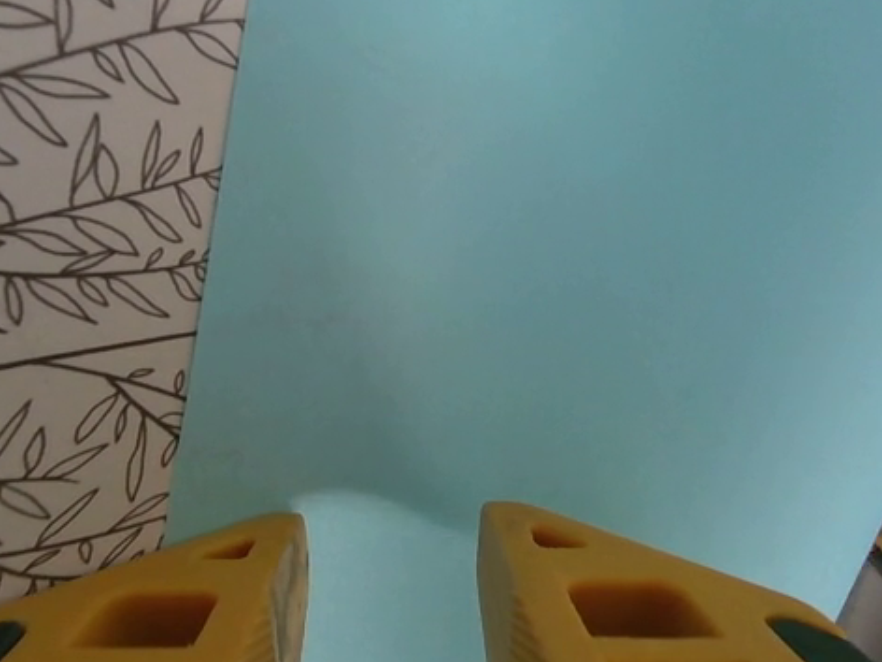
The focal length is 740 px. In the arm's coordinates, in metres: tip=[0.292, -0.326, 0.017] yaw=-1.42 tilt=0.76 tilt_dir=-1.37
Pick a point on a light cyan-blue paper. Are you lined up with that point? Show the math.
Light cyan-blue paper: at (600, 193)
Where the gripper would land if lowered vertically: (369, 526)
Gap right in the image: about 0.035 m
Gap up in the image: about 0.039 m
Image right, in the arm's axes = (cos(yaw), sin(yaw)) = (cos(-1.42), sin(-1.42)) = (0.150, -0.989)
Image up, in the arm's axes = (-sin(yaw), cos(yaw)) = (0.989, 0.150)
Move = gap right * image right + gap up * image up = 0.035 * (0.150, -0.989) + 0.039 * (0.989, 0.150) = (0.044, -0.029) m
Goal = tip + move = (0.292, -0.326) + (0.044, -0.029) = (0.336, -0.355) m
Length of the move = sqrt(0.044^2 + (-0.029)^2) = 0.053 m
Lined up (within 0.02 m)? 0.053 >= 0.02, so no
